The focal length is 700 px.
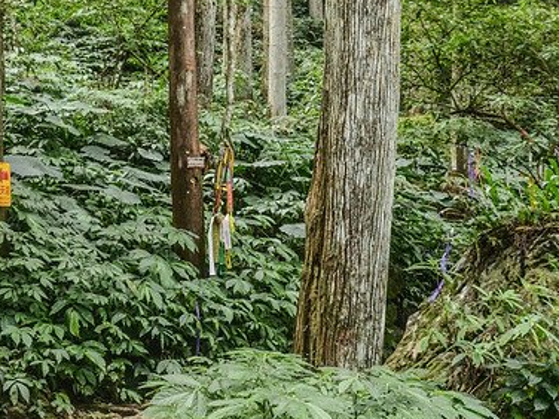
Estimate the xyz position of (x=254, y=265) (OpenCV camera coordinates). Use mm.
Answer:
(-281, 619, 7699)

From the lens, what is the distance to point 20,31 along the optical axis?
1112cm

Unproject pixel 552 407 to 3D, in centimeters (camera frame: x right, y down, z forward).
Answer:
(164, 121, 439)

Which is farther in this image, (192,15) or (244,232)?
(244,232)

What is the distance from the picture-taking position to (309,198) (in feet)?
16.7

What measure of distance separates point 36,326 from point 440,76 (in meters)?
5.65

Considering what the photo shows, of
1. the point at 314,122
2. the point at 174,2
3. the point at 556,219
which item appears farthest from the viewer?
the point at 314,122

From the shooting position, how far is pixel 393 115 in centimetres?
498

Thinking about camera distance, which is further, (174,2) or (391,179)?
(174,2)

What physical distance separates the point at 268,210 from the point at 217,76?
9.15 m

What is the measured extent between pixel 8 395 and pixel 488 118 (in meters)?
6.23

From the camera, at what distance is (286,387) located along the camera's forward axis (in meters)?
2.97

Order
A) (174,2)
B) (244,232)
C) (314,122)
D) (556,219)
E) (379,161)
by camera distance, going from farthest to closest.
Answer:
(314,122) > (244,232) > (174,2) > (556,219) > (379,161)

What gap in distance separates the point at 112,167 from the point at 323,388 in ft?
20.0

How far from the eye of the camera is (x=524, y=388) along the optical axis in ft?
14.6

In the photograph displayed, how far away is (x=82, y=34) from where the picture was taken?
1670 cm

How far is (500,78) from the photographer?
8.80m

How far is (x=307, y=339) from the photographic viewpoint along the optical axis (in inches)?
196

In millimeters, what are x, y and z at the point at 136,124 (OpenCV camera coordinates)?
(-1998, -1183, 9618)

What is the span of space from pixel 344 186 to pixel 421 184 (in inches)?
240

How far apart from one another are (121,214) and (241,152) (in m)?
2.98

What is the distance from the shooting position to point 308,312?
4970 mm

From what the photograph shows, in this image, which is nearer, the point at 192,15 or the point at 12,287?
the point at 12,287
